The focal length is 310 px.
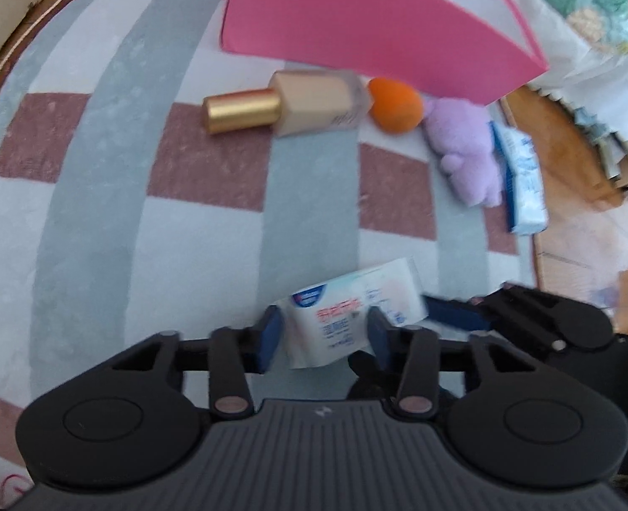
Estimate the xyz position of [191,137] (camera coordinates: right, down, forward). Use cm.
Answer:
(-7.8, -7.3, 17.8)

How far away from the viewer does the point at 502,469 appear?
0.128 ft

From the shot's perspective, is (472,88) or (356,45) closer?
(356,45)

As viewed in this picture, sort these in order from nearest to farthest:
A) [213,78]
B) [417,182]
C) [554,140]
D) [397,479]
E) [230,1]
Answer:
[397,479], [230,1], [213,78], [417,182], [554,140]

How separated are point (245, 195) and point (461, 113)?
194 mm

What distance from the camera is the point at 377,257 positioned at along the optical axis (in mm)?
209

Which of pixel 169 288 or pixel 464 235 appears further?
pixel 464 235

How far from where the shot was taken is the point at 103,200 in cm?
15.0

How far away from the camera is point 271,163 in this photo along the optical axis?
194 millimetres

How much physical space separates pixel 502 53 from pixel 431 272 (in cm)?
20.0

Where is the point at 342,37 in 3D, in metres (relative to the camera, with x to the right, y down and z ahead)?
(0.020, -0.161, 0.193)

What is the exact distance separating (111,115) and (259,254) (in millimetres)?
137

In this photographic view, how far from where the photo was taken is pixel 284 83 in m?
0.173

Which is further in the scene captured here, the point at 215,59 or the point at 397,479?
the point at 215,59

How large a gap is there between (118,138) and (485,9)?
405 mm

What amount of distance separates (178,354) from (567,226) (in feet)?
1.658

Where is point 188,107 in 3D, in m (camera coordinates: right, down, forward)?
(-0.084, -0.097, 0.180)

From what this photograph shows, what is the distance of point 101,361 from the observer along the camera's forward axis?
0.134 meters

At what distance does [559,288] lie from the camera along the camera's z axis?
311 mm

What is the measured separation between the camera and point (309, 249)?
0.630 ft

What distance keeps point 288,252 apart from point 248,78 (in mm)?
132

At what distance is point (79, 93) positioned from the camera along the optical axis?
0.497ft

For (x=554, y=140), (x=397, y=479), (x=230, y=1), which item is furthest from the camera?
(x=554, y=140)
